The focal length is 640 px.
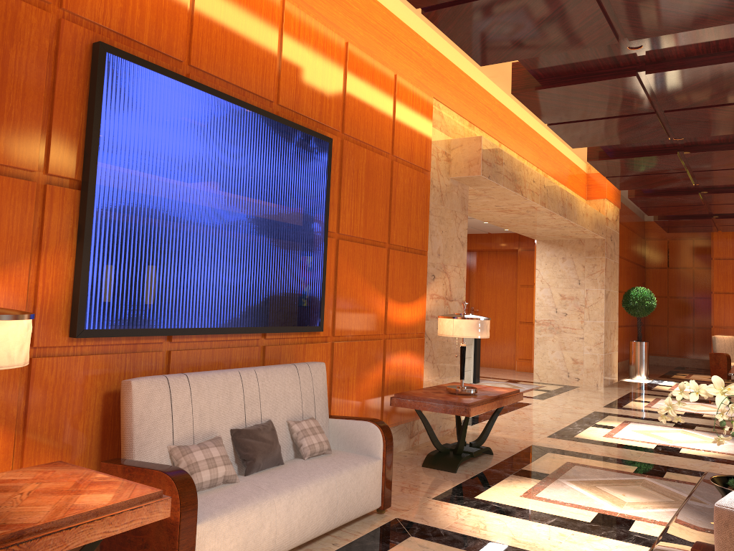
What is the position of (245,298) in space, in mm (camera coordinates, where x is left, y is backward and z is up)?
(765, -3998, -302)

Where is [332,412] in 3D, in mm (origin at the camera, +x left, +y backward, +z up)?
(262, -4886, -1252)

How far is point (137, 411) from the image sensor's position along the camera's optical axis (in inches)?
120

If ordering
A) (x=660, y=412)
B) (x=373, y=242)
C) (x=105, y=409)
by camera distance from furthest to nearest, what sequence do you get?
(x=373, y=242), (x=105, y=409), (x=660, y=412)

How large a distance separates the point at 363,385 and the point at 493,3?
10.1ft

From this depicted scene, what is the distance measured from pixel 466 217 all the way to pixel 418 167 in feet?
4.20

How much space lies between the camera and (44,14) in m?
2.94

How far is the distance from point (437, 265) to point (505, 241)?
8035 mm

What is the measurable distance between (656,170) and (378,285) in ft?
16.4

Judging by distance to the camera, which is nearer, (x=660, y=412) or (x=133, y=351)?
(x=660, y=412)

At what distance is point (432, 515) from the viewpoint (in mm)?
4123

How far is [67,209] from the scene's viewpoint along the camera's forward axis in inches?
119

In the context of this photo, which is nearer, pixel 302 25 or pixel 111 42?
pixel 111 42

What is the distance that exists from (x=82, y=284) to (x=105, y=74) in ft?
3.43

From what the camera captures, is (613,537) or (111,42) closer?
(111,42)

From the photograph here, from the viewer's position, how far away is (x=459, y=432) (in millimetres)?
5900

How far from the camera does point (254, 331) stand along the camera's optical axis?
13.3ft

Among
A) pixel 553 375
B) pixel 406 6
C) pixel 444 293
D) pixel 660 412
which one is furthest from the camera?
pixel 553 375

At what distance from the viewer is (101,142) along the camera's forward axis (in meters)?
3.13

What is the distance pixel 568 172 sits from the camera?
1097 centimetres

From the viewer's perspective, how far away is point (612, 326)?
40.5 ft

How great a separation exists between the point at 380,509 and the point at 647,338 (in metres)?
15.6

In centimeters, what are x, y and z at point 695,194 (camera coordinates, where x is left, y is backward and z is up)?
(-520, -1005, 89)
